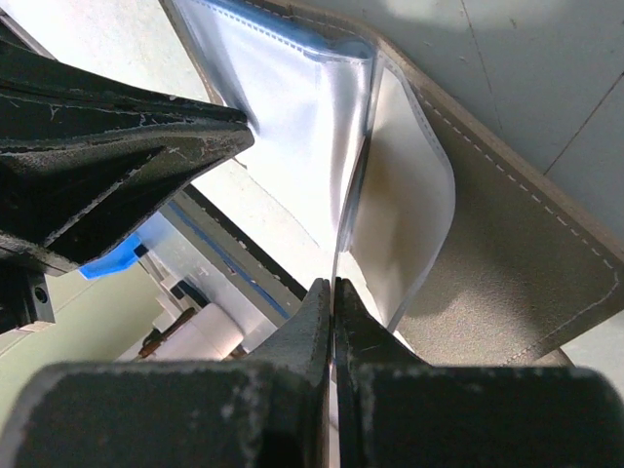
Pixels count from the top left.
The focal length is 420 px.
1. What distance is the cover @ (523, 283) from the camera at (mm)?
In this image, the depth of the cover @ (523, 283) is roughly 114 mm.
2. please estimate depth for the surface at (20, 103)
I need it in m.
The range from the camera to the surface at (20, 103) is 0.110 m.
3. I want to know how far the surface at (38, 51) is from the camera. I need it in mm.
The z-distance from the camera to the surface at (38, 51) is 386 mm.
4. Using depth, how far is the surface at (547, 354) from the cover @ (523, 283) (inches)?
distance from the surface at (547, 354) to the cover @ (523, 283) is roughly 1.3 in
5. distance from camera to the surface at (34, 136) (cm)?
Measured from the camera, the surface at (34, 136) is 10.8 cm away.
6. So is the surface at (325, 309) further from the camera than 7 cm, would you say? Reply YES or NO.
YES
